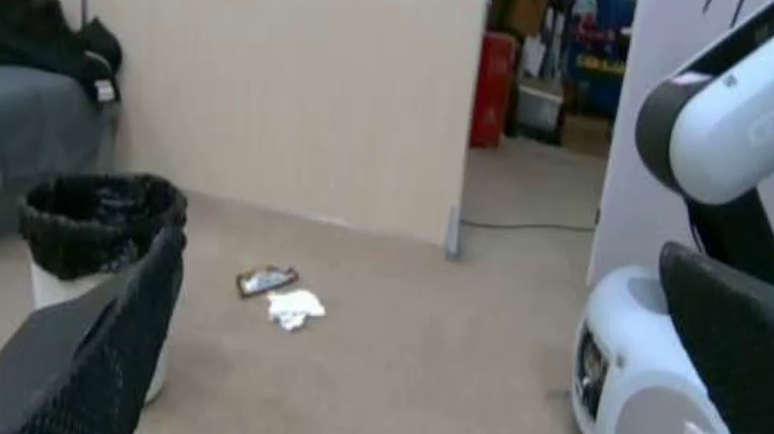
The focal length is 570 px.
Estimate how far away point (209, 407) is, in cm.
98.9
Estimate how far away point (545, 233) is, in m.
2.336
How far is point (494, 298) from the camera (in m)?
1.627
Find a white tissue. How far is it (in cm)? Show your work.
Position in the image: (296, 306)
Endpoints: (268, 312), (324, 307)
Size in pixels = √((324 - 268)² + (312 - 307)²) = 56 px
True size ≈ 14.0 cm
Depth = focal length × true size / size in pixels = 570 × 14.0 / 56 = 142.5 cm
